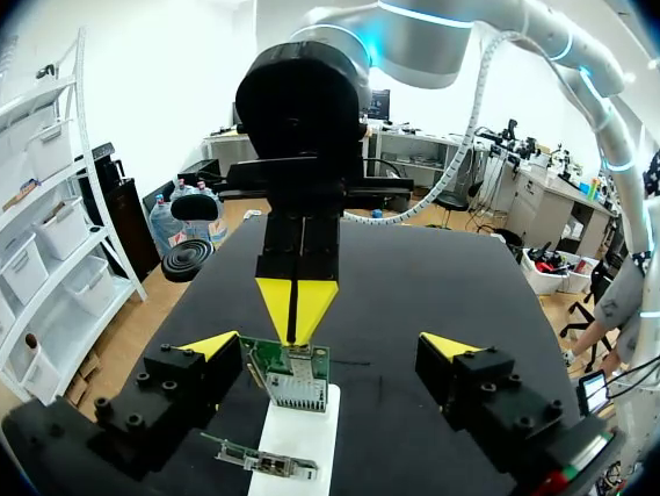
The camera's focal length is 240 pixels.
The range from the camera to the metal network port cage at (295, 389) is 0.185m.
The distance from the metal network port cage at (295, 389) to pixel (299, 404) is 0.038m.
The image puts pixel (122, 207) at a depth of 1.194m.
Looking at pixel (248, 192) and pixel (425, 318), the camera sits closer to pixel (248, 192).
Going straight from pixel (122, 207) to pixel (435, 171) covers 2.993m.
